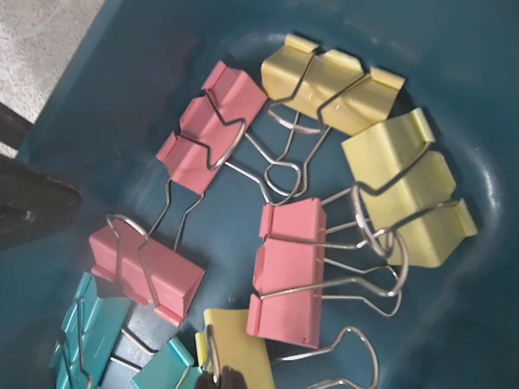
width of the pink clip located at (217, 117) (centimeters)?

My estimate is 2.6 centimeters.

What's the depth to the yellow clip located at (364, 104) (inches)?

Roughly 4.9 inches.

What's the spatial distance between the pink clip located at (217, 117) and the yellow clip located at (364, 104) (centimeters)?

My estimate is 5.7 centimeters.

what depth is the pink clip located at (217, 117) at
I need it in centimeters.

Around 14.6 centimeters.

